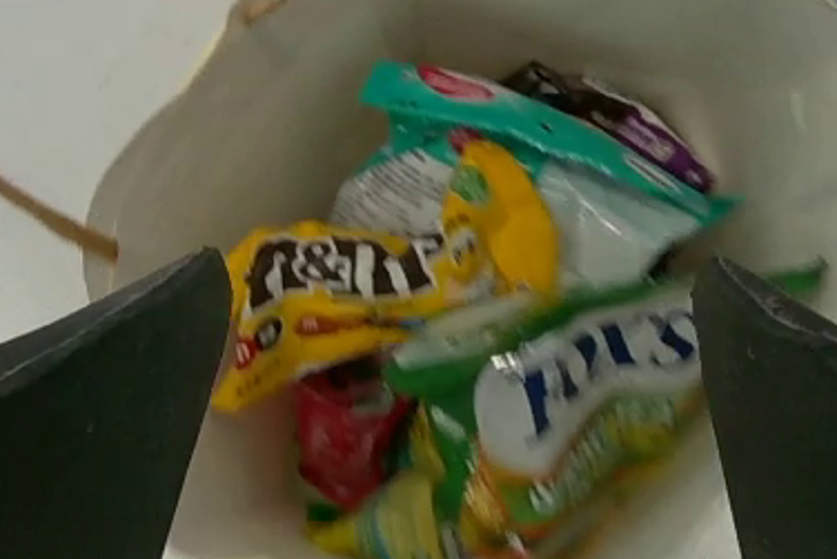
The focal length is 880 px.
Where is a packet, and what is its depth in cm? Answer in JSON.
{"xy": [588, 99], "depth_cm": 35.3}
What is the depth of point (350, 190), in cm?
32.8
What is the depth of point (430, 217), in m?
0.315
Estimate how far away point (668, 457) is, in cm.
28.3
